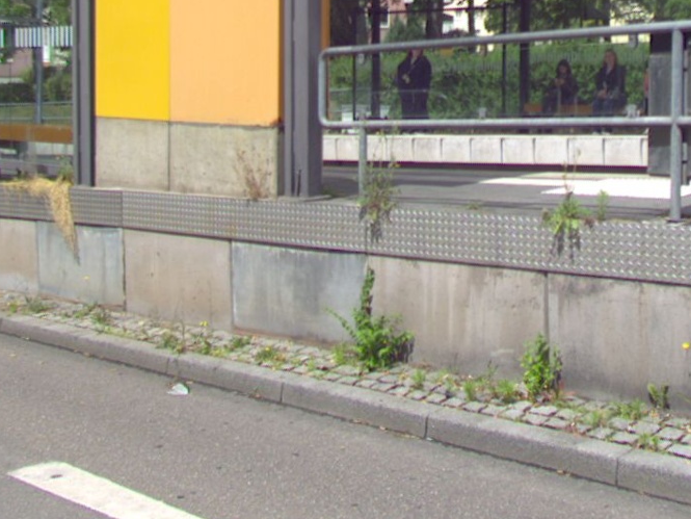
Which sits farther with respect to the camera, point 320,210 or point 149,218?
point 149,218

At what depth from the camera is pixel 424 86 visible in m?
18.7

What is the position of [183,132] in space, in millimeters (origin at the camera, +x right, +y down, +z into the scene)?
(-1093, -835, 7005)

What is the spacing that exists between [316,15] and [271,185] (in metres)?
1.06

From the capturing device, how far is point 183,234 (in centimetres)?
701

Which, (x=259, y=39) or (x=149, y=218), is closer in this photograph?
(x=259, y=39)

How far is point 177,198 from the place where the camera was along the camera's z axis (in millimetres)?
7030

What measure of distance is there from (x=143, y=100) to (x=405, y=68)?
39.7 ft

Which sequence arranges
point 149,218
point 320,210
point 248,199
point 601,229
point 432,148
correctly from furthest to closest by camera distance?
point 432,148 > point 149,218 > point 248,199 > point 320,210 > point 601,229

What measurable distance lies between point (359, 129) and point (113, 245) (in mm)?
2509

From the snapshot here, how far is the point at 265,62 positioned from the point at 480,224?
1897 millimetres

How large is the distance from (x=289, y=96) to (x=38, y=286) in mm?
3155

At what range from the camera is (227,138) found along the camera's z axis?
669 cm

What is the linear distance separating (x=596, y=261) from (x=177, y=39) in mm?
3431

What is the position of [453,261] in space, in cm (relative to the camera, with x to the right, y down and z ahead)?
(56, 1, 544)

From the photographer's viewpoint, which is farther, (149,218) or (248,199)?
(149,218)

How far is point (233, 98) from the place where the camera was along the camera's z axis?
6.58m

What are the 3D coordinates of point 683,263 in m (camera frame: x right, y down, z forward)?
(1.48, 0.02, 4.53)

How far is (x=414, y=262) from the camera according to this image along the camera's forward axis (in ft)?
18.4

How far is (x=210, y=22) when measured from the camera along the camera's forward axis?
21.8 ft

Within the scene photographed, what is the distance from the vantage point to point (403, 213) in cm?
566

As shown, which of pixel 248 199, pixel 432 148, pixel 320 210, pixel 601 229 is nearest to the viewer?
pixel 601 229

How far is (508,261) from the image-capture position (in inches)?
204
